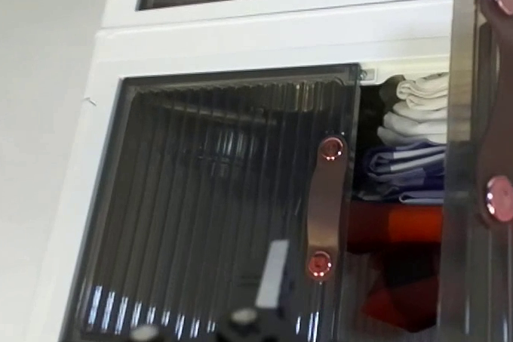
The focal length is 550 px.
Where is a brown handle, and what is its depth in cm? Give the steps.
Location: (325, 201)
Opposite edges: (318, 280), (332, 136)
Apparent span = √((332 − 318)² + (280 − 136)²) = 145 px
Actual span ≈ 9.2 cm
Distance from the camera = focal length × actual span / apparent span = 550 × 9.2 / 145 = 34.9 cm
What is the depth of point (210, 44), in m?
0.41
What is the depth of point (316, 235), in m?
0.33
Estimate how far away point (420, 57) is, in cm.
35.7
